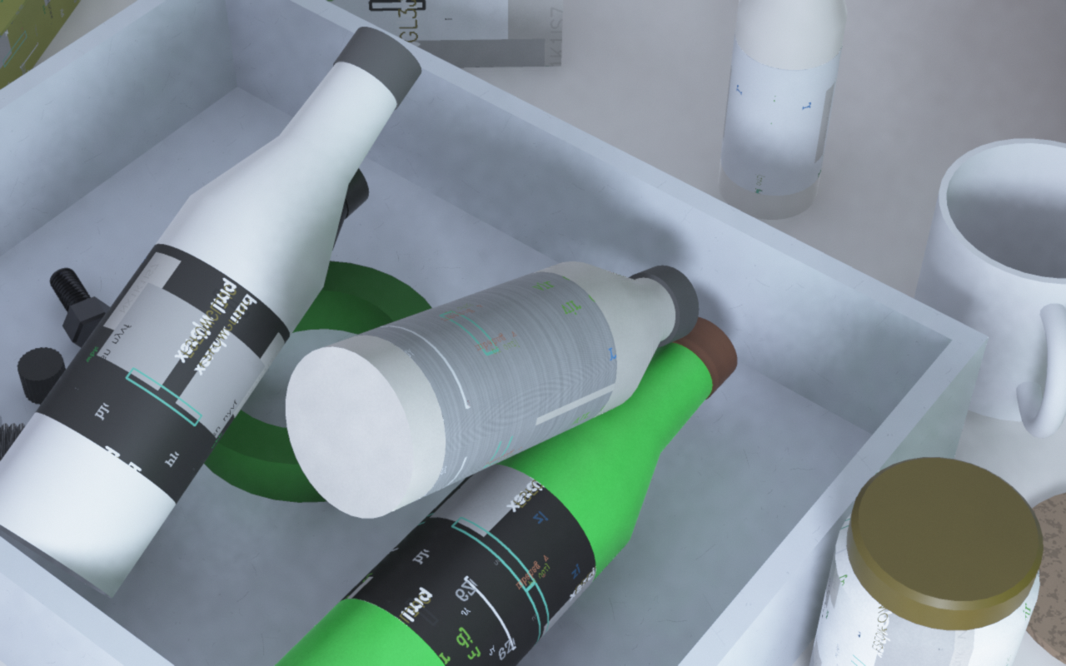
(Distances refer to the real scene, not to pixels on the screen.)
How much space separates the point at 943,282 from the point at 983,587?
0.203 metres

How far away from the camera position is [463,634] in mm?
615

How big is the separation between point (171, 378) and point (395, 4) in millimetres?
300

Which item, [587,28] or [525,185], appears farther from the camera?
[587,28]

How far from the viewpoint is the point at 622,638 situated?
677 mm

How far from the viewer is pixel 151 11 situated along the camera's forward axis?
2.679ft

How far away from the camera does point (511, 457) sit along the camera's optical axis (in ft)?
2.171

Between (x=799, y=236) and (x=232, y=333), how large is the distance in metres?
0.292

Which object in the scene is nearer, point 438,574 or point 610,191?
point 438,574

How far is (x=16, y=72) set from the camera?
0.888m

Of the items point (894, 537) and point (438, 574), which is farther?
point (438, 574)

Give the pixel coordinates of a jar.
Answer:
[931, 570]

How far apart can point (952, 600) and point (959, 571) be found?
0.038ft

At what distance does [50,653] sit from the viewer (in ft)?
2.055

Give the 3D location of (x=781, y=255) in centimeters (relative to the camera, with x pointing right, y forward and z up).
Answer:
(9.7, 71.5, 3.1)

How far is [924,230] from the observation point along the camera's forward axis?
83.2cm

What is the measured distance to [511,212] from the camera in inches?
31.94

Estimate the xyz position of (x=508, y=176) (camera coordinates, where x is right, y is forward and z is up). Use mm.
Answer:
(-11, 797, 68)
